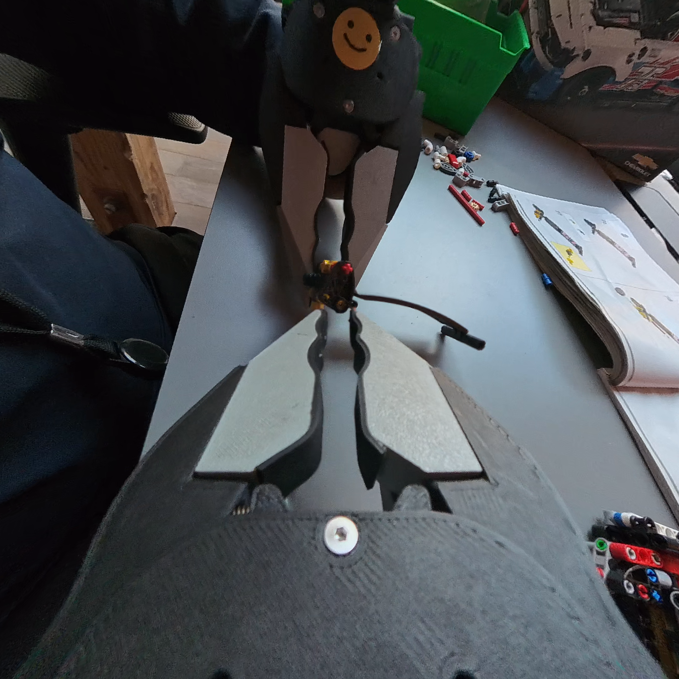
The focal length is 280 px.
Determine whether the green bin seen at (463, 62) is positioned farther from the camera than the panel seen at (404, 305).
Yes.

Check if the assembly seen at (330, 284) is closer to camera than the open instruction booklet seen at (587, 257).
Yes.

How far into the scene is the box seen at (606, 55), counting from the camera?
44.3 cm.

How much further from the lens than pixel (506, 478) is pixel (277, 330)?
12.7 cm.

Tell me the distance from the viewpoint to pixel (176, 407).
15.2 cm.

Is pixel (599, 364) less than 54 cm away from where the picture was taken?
Yes.

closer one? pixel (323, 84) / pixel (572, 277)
Pixel (323, 84).

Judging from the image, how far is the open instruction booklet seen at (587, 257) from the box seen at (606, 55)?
40.2 cm.

